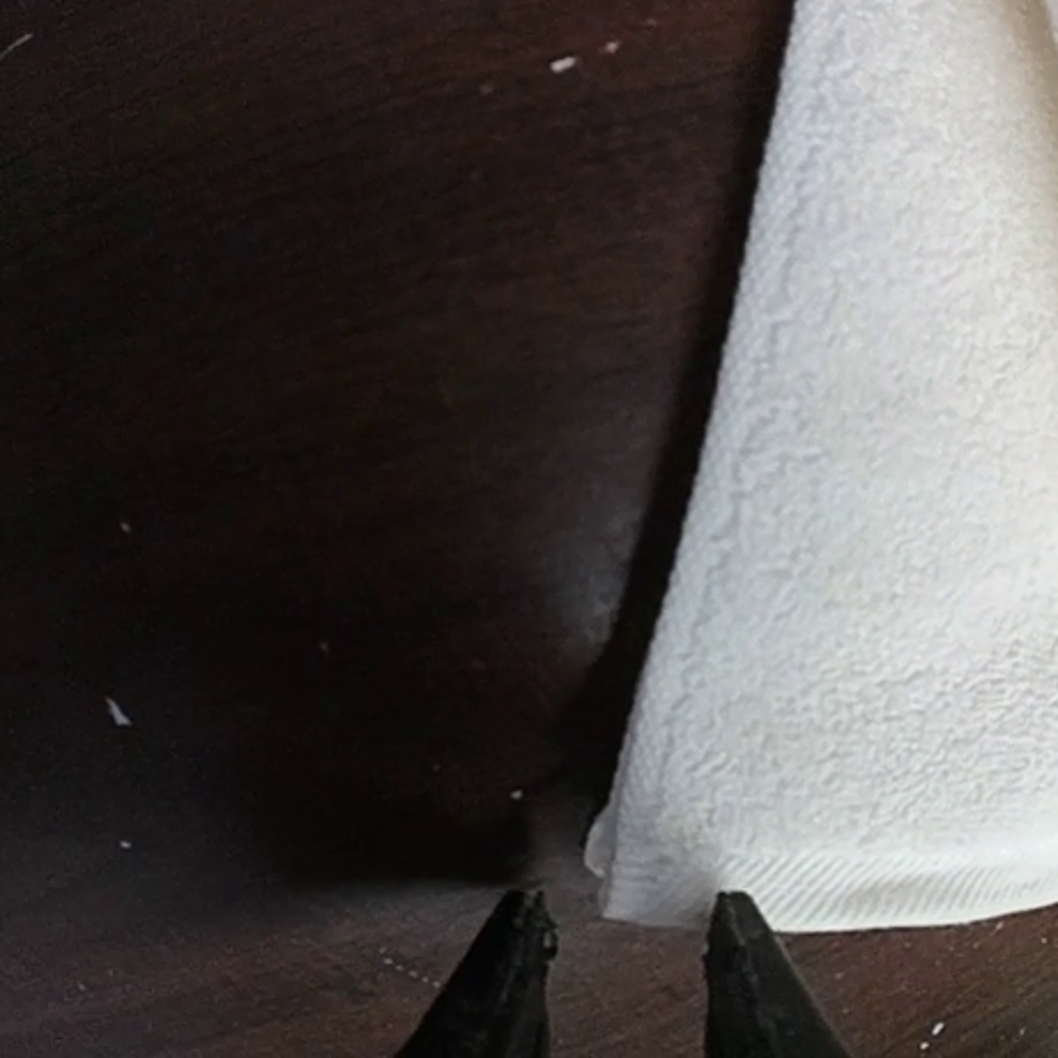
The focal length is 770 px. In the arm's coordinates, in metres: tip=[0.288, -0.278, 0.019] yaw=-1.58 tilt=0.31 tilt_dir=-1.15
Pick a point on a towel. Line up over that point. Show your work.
Towel: pixel (1020, 431)
Going straight down, the gripper lands at: (608, 889)
Offset right in the picture ~ 0.059 m
Offset up in the picture ~ 0.062 m
Picture right, in the arm's axes = (cos(yaw), sin(yaw)) = (cos(-1.58), sin(-1.58)) = (-0.009, -1.000)
Picture up, in the arm's axes = (-sin(yaw), cos(yaw)) = (1.000, -0.009)
Move = offset right * picture right + offset up * picture up = 0.059 * (-0.009, -1.000) + 0.062 * (1.000, -0.009) = (0.061, -0.060) m
New position = tip + move = (0.288, -0.278) + (0.061, -0.060) = (0.349, -0.338) m
Length of the move = sqrt(0.061**2 + (-0.060)**2) = 0.086 m
Lined up before the move (within 0.02 m)? 0.086 >= 0.02, so no
